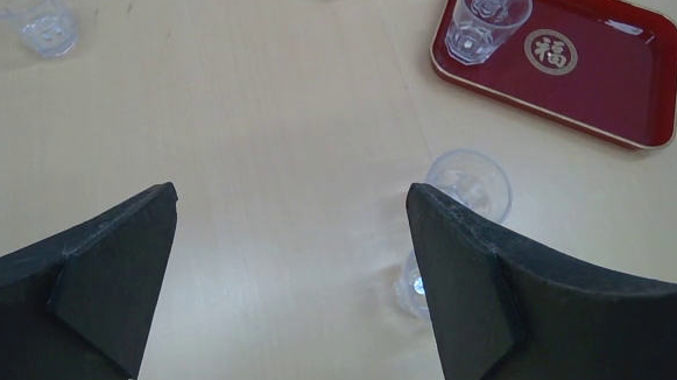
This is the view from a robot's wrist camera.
### To withdraw sideways from the gold emblem, should the gripper move to the left or to the right?
left

### From the gripper, is the red tray located at 592,63 toward the right or left edge of the image?
right

### Does a forward move of 19 centimeters take the gripper's fingertips past the red tray located at 592,63?
nope

